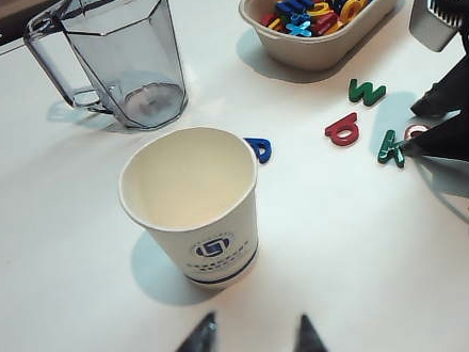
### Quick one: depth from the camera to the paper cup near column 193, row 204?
Maybe 317 millimeters.

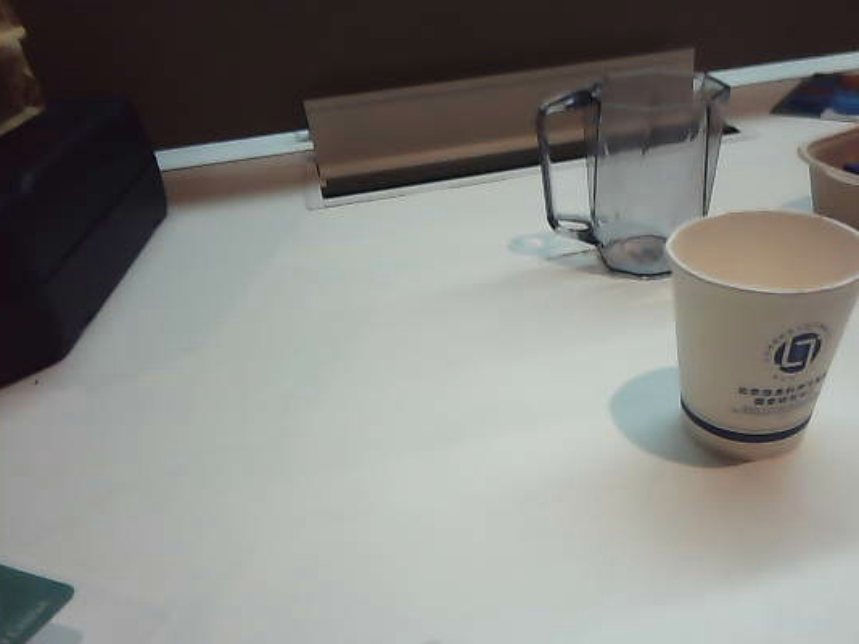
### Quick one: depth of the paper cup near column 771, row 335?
Maybe 272 millimeters.

